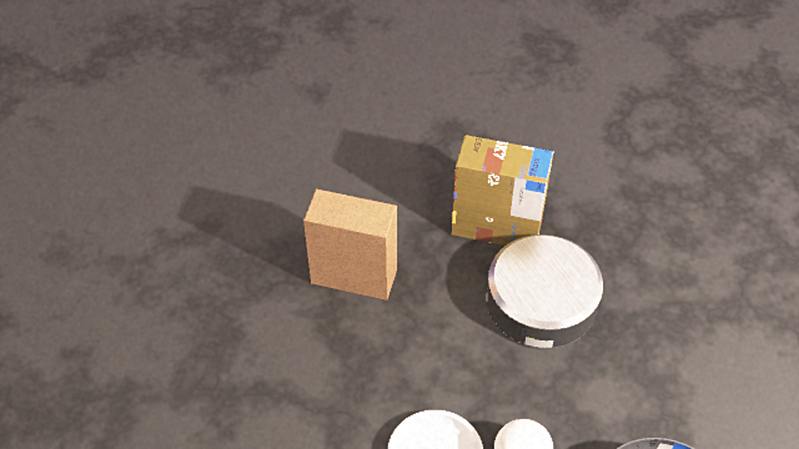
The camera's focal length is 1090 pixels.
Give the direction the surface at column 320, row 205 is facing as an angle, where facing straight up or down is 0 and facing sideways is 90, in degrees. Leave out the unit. 0
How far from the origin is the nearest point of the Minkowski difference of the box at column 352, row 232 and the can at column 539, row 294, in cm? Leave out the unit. 7.2
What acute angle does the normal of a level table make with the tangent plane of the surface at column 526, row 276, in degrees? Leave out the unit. 90
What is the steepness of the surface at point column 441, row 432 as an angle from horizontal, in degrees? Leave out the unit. 0
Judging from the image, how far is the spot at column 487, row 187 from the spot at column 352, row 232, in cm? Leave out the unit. 11.2
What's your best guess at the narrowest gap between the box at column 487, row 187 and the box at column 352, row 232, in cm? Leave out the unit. 5.5
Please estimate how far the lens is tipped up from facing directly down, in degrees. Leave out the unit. 37
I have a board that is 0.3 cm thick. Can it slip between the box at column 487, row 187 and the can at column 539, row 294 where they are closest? yes
